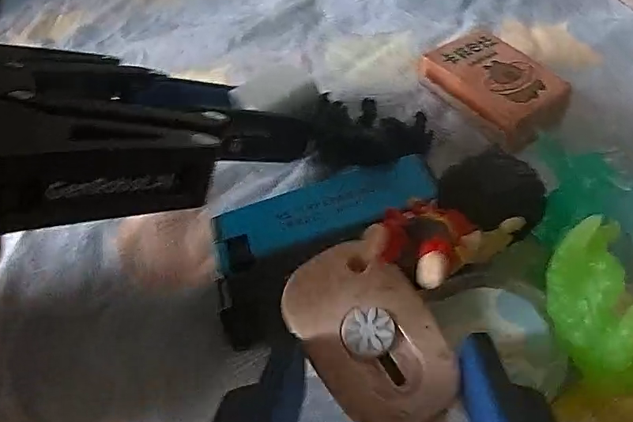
> Which is at less depth: the blue lighter or the small fan wheel?
The small fan wheel
> What is the distance between the camera and the red-clothed doll in cm?
Approx. 12.1 cm
> What does the small fan wheel measure across in cm?
Approx. 1.4 cm
